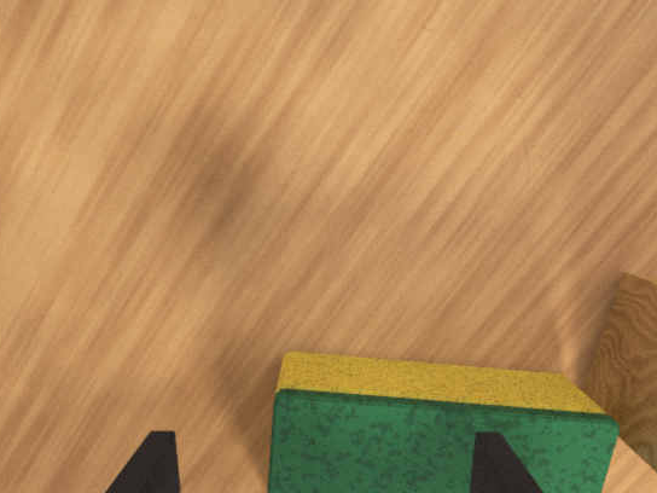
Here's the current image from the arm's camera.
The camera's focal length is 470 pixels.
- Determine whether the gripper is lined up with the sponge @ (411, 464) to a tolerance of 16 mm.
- No.
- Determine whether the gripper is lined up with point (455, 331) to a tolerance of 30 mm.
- No.
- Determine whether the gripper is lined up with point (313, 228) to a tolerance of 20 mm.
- No.
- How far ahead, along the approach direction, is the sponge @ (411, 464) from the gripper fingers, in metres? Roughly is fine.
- About 0.02 m.
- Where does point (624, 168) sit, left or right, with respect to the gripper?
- Right.
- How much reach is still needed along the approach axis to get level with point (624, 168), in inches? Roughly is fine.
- About 2 in.
